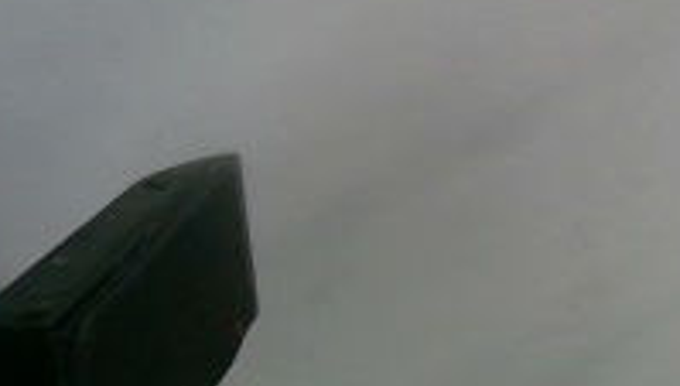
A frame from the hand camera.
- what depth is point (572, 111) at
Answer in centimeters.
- Looks like 18.0 centimeters.
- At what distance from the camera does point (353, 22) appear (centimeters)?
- Maybe 17.9 centimeters.
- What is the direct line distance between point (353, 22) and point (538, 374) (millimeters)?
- Roughly 102 millimeters.
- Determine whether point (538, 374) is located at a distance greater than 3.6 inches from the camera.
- yes
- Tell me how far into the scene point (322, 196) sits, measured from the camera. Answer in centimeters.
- Close to 18.7 centimeters.
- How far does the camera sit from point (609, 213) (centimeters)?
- It's roughly 18.4 centimeters from the lens.
